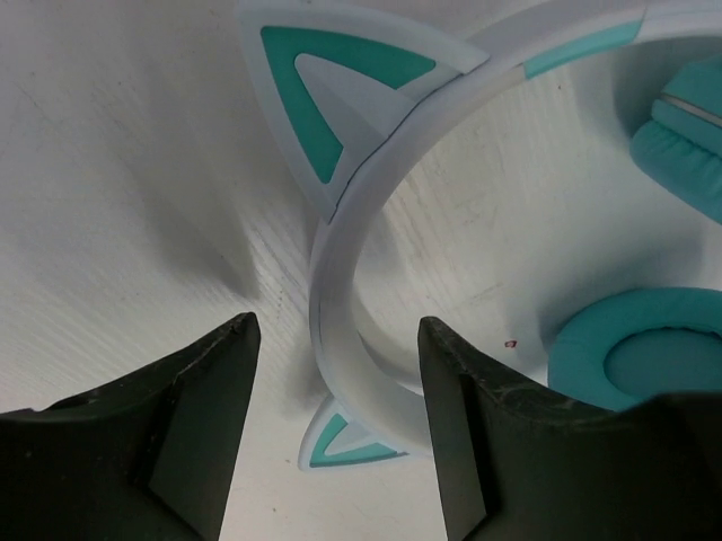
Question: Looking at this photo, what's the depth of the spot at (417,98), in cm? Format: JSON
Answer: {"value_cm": 9.7}

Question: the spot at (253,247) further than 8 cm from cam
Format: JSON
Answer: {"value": true}

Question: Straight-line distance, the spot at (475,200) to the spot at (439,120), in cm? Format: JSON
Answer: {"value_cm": 6.2}

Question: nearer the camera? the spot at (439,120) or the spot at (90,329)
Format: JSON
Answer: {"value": "spot at (439,120)"}

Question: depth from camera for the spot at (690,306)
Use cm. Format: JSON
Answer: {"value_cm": 17.8}

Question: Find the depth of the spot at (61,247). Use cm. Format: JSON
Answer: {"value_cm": 13.5}

